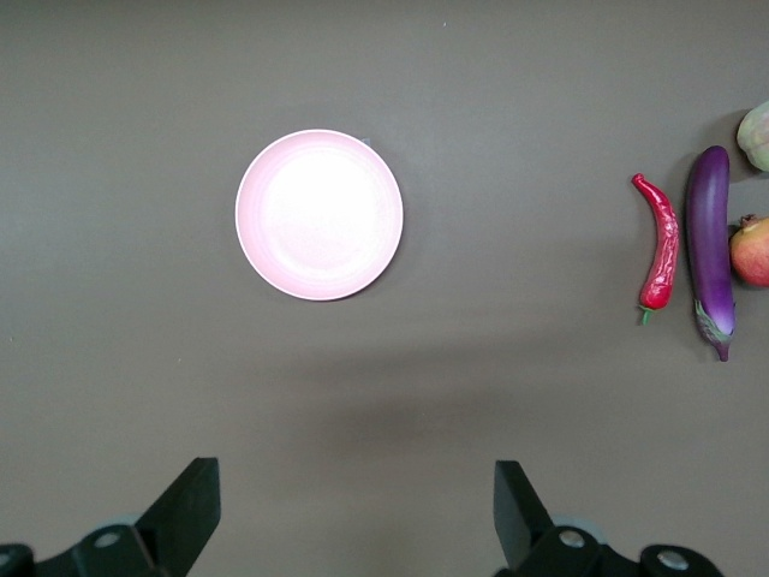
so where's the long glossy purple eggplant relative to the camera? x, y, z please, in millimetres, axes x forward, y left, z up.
518, -361, 128
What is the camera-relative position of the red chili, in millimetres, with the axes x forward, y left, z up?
546, -318, 7
